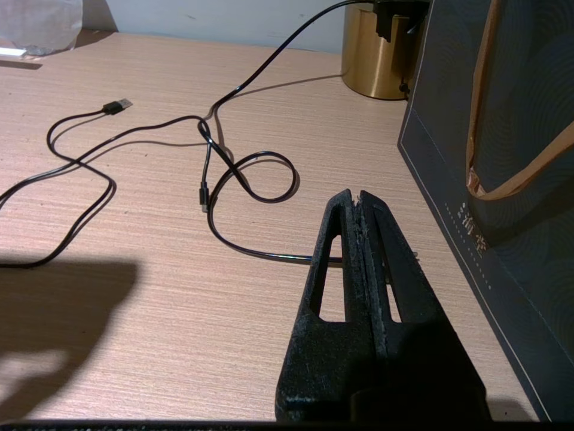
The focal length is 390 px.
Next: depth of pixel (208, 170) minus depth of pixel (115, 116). About -0.066 m
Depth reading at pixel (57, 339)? About 0.296 m
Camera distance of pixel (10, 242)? About 0.359 m
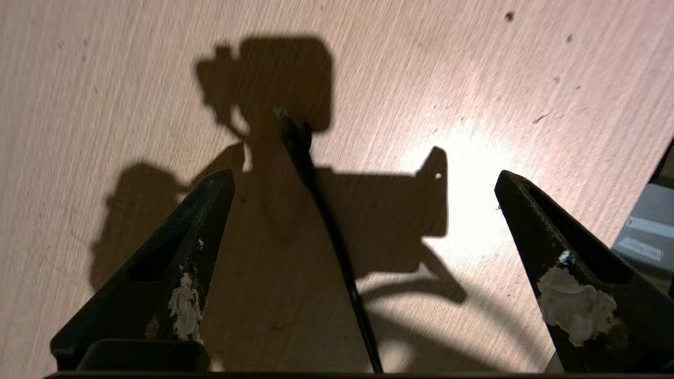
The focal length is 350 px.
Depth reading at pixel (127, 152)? About 0.196 m
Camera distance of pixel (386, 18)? About 0.167 m
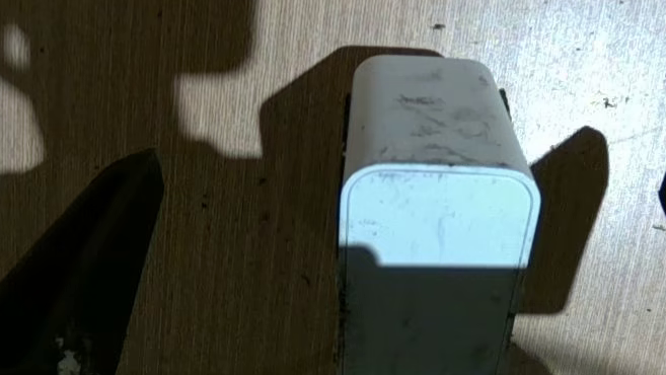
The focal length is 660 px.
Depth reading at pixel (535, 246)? About 0.151 m
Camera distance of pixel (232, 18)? About 0.142 m
